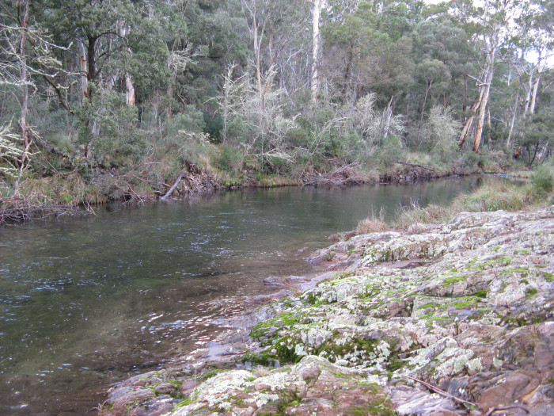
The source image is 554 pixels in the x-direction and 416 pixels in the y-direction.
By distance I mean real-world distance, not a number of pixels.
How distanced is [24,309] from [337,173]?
24.8m

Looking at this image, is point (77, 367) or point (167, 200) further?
point (167, 200)

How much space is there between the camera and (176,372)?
4215 millimetres

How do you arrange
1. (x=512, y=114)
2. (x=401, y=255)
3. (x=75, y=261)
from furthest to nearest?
(x=512, y=114)
(x=75, y=261)
(x=401, y=255)

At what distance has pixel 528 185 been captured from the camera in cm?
1450

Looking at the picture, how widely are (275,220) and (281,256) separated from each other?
4.90m

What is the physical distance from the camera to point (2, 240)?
1090 centimetres

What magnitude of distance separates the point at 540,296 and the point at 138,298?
611cm

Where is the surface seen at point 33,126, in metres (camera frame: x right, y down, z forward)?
(-9.28, -3.11, 15.37)

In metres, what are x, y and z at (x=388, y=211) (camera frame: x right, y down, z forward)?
(4.74, 0.17, 17.03)

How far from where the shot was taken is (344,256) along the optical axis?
366 inches

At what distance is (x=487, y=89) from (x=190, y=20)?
31053 mm

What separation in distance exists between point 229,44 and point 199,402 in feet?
103

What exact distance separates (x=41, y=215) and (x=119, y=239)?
189 inches

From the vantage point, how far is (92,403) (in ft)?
13.2

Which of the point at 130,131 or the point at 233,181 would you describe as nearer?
the point at 130,131

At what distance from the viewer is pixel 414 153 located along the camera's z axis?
131 ft

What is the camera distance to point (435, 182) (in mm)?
32719

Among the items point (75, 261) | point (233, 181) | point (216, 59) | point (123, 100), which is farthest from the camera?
point (216, 59)

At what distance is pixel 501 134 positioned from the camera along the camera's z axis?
50781mm

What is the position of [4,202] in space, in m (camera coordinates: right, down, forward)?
(-9.01, -0.18, 13.31)

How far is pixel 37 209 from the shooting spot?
14133mm
